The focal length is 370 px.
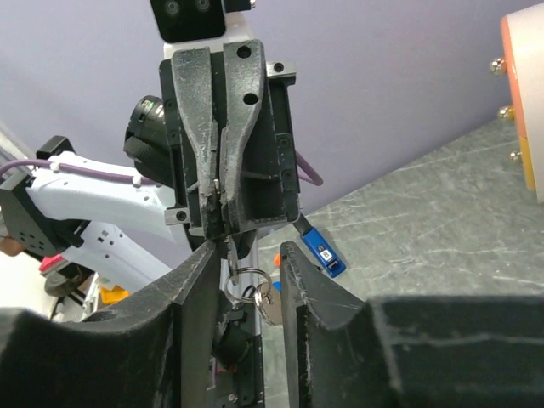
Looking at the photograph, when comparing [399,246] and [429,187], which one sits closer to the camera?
[399,246]

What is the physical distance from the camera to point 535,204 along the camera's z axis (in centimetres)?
54.0

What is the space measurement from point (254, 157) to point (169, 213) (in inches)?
2.38

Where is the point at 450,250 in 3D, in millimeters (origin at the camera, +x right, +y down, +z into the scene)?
(269, 70, 562)

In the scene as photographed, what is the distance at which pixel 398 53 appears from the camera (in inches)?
25.45

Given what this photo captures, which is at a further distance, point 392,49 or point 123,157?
point 123,157

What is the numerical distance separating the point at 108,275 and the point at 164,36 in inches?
14.15

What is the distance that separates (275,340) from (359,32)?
53.7 cm

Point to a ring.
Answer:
(245, 285)

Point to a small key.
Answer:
(231,255)

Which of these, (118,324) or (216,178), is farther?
(216,178)

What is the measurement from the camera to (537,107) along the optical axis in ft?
1.26

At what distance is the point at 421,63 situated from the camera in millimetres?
658

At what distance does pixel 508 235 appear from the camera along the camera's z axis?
52.8cm

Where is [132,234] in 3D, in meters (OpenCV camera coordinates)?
(-0.320, 0.069, 0.834)

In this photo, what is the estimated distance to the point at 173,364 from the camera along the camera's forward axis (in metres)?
0.07

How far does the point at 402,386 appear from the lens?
0.03 meters

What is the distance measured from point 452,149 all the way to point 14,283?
9.480 feet

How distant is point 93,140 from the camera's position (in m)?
0.74
